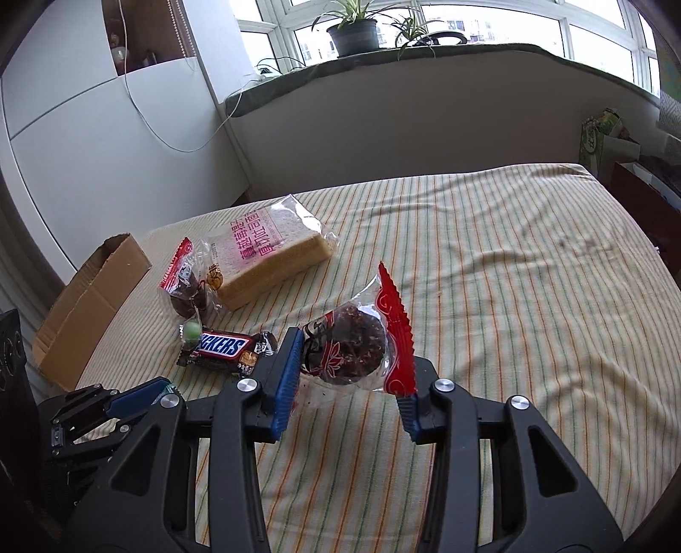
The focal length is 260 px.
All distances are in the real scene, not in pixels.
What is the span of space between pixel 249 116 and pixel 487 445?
854mm

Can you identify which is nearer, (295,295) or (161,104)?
(295,295)

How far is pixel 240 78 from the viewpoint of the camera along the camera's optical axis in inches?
28.17

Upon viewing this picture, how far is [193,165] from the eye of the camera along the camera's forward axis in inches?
23.45

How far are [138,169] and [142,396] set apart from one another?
1.791 ft

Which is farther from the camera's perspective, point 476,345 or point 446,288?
point 446,288

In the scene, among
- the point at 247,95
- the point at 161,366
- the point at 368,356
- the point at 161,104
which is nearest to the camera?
the point at 368,356

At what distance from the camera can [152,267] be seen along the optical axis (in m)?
0.327

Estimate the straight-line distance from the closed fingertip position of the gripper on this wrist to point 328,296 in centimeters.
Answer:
7.2

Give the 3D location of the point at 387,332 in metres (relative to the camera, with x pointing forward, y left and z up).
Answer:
(0.092, -0.016, -0.023)

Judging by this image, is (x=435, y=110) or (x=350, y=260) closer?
(x=350, y=260)

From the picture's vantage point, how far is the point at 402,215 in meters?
0.249

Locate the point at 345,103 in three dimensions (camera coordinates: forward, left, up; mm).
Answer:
(587, -9, 432)

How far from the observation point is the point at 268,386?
0.075 m

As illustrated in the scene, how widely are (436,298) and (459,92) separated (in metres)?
0.608

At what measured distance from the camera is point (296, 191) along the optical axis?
816 mm

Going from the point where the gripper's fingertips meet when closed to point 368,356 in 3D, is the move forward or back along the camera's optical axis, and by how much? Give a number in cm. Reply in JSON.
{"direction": "back", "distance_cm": 4.0}

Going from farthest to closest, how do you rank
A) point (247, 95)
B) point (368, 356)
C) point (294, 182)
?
point (294, 182) → point (247, 95) → point (368, 356)

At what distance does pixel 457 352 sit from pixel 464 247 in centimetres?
9.6

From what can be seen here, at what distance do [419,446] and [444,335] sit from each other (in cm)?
6.9

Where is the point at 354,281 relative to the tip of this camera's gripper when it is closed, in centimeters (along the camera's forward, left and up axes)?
(7.3, -0.9, 2.7)

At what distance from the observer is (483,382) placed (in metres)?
0.117

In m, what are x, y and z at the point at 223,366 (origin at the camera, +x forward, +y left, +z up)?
(0.155, 0.080, -0.065)

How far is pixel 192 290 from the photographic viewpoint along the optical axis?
0.616 ft

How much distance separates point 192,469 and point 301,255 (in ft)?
0.588

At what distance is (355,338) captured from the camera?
0.097 meters

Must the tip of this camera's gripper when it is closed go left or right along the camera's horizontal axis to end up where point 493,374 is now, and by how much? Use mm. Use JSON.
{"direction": "right", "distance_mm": 82}
